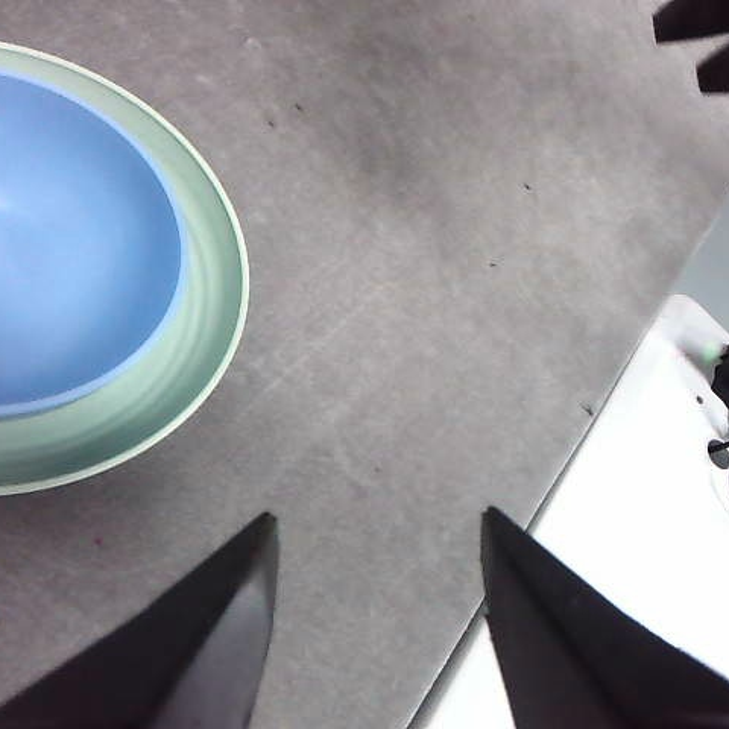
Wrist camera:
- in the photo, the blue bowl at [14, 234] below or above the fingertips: above
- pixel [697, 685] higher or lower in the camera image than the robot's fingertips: lower
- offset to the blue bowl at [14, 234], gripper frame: 6.1 inches left, then 0.8 inches up, then 7.3 inches forward
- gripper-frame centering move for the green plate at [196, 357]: 3.0 inches left, then 1.0 inches down
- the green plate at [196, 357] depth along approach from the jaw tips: 6.3 inches
